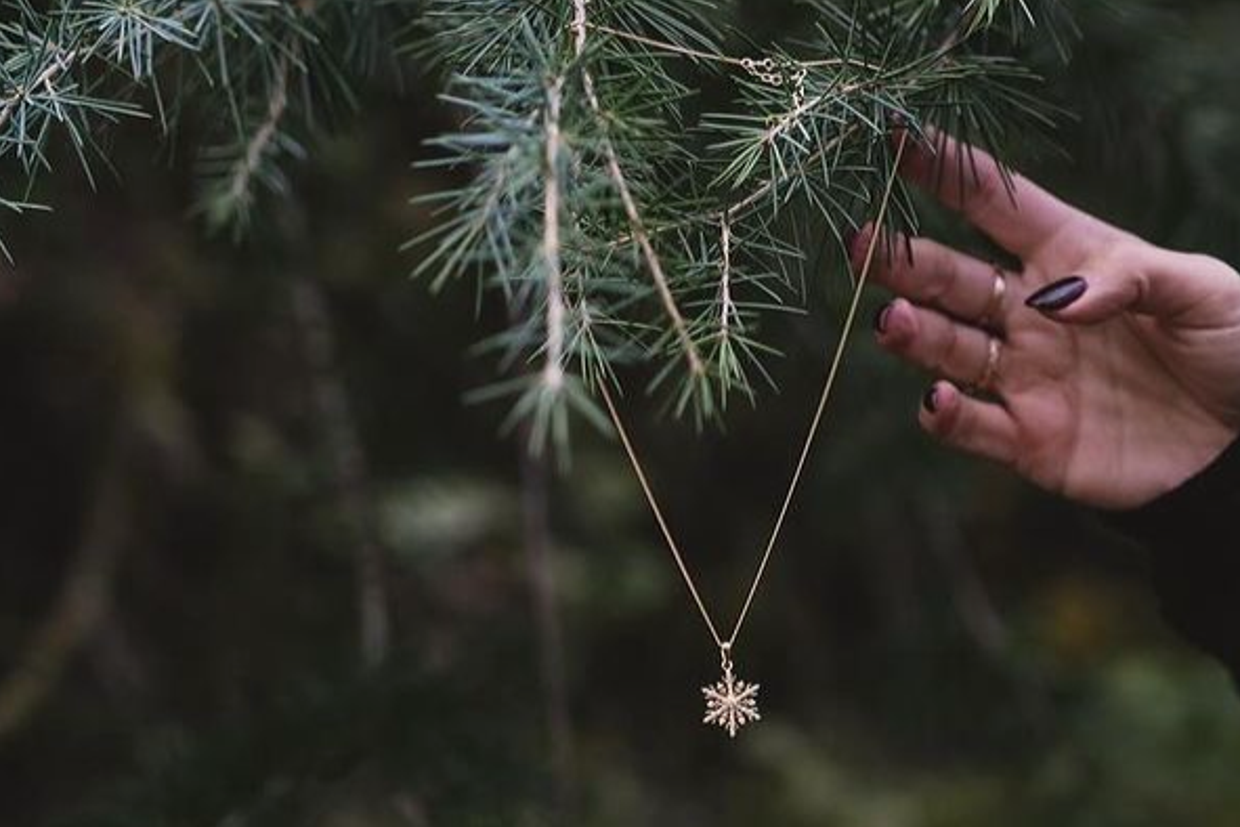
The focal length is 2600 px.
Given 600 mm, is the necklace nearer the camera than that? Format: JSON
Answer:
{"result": false}
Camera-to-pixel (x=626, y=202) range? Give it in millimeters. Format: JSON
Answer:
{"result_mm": 830}
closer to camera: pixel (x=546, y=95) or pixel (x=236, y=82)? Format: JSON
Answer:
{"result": "pixel (x=546, y=95)"}
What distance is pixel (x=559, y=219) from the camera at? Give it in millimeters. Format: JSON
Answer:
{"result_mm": 823}
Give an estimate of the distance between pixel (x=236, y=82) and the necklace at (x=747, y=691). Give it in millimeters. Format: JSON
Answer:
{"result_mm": 314}
